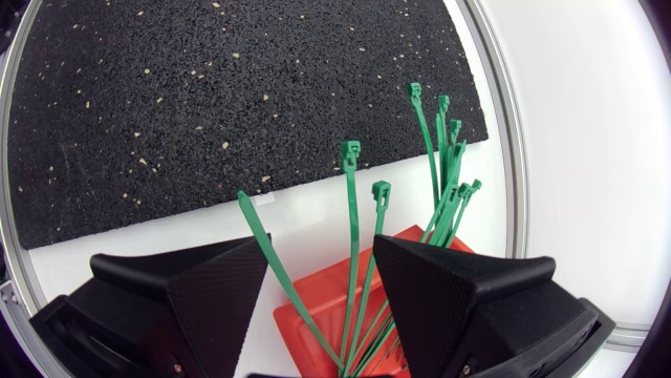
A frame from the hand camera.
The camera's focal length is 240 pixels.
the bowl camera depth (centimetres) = Not found
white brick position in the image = No white brick in this image
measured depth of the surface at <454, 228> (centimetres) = 15.1
